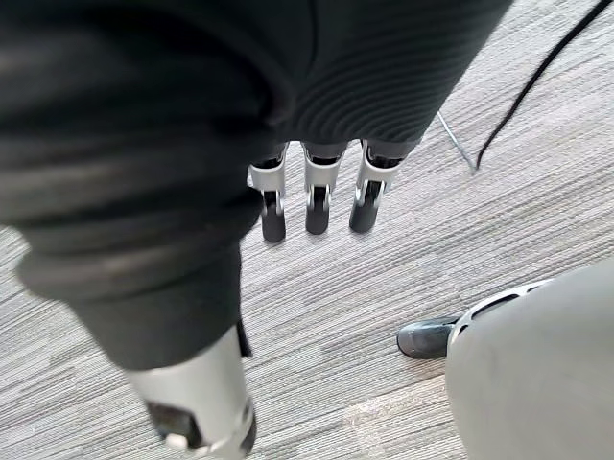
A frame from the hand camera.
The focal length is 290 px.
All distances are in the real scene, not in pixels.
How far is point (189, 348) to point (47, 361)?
roughly 41.9 inches

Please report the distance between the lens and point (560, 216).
Estimated at 19.0 inches.

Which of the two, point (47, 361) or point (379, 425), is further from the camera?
Point (47, 361) is deeper.

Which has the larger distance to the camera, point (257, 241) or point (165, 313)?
I'd go with point (257, 241).

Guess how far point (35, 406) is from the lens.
The depth is 31.2 inches.

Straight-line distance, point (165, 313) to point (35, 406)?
Estimated: 44.0 inches.

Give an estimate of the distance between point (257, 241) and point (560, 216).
Around 22.2 inches.

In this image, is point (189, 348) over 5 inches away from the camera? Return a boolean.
false

